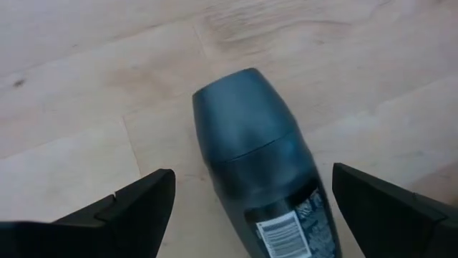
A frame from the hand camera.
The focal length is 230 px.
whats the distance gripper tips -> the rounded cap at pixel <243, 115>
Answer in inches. Around 1.5 inches to the rounded cap at pixel <243, 115>.
